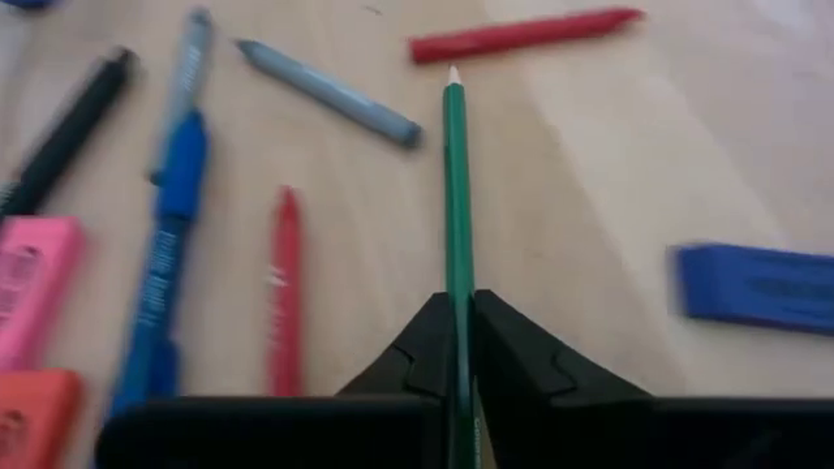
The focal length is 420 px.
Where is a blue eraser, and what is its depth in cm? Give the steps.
Location: (755, 287)
Endpoints: (749, 325), (758, 247)
Span in the image = sqrt((758 - 749)^2 + (325 - 247)^2) = 79 px
Physical span: about 1.9 cm
Depth = focal length * physical span / span in the image = 420 * 1.9 / 79 = 10.1 cm
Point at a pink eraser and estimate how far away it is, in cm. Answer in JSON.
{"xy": [31, 289], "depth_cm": 11.3}
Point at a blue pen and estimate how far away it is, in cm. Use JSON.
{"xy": [171, 248], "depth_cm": 10.8}
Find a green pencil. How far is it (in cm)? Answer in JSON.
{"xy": [455, 196], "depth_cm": 11.1}
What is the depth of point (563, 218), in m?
0.113
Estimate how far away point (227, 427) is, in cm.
3.5
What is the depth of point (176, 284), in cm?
10.8
